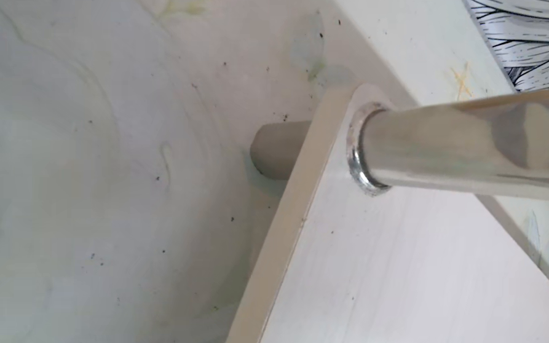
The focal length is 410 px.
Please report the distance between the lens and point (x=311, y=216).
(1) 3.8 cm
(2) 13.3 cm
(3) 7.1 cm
(2) 13.3 cm
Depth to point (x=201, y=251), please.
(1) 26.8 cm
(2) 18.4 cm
(2) 18.4 cm
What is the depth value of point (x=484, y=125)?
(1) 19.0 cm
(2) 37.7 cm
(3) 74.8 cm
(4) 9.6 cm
(4) 9.6 cm
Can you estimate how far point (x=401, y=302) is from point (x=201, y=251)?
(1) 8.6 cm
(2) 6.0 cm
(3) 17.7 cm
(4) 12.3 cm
(1) 8.6 cm
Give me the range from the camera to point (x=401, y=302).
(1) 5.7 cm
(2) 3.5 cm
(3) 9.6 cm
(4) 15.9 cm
(4) 15.9 cm
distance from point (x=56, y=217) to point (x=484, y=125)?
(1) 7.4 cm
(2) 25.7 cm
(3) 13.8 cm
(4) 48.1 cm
(3) 13.8 cm
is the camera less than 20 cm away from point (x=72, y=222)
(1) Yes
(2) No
(1) Yes
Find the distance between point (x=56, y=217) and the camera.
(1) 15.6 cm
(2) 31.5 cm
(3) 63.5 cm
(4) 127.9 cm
(1) 15.6 cm
